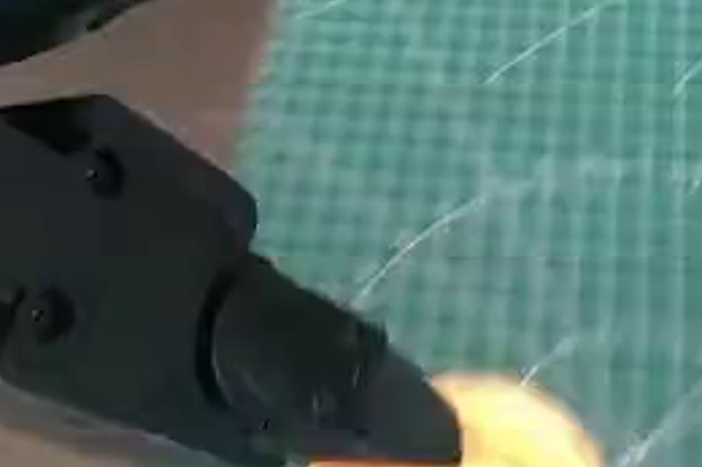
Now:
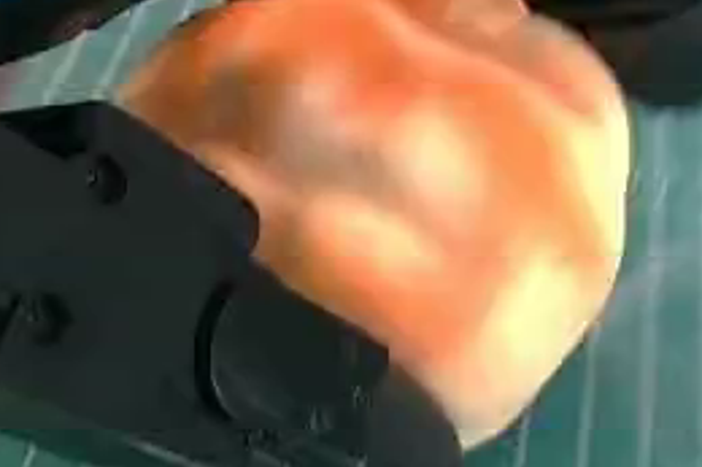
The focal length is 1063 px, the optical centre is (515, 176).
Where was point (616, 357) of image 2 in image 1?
out of view
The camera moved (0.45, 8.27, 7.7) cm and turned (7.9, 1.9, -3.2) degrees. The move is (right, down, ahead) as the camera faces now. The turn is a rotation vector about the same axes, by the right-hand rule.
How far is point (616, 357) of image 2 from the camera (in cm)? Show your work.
Same point in image 1: out of view, so can't triangulate
Depth ≈ 16.4 cm
